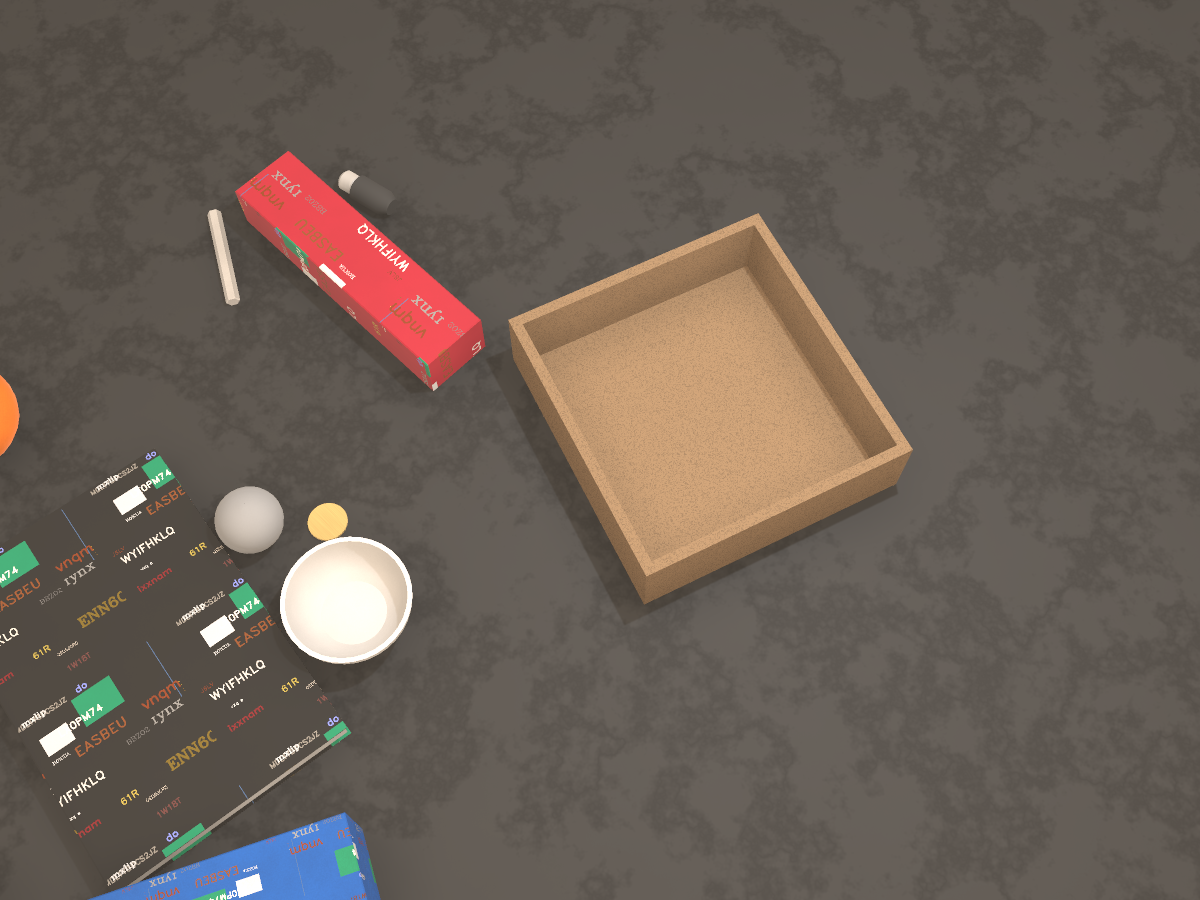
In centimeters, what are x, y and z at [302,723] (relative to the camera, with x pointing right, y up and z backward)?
(-17.9, -16.4, -80.6)

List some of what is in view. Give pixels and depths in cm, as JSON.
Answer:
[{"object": "coin", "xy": [327, 521], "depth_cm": 87.6}, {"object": "bin", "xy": [705, 405], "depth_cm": 90.9}]

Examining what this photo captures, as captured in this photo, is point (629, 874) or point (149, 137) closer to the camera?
point (629, 874)

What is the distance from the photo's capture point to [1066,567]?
2.829 ft

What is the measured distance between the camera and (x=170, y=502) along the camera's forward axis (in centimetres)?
86.7

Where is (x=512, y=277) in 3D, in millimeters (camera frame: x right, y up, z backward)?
(-62, 123, -955)

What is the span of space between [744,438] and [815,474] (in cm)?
5.3

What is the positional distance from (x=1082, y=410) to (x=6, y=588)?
0.711m

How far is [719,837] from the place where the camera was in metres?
0.793

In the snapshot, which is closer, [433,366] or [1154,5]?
[433,366]

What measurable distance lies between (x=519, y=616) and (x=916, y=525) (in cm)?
26.4

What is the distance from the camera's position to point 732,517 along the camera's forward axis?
874 millimetres

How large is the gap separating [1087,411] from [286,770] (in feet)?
1.870

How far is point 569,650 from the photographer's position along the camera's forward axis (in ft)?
2.759

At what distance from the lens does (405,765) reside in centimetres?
81.2

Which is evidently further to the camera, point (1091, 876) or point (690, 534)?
point (690, 534)

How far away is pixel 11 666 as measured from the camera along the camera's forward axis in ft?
2.696

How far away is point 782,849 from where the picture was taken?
79.0cm
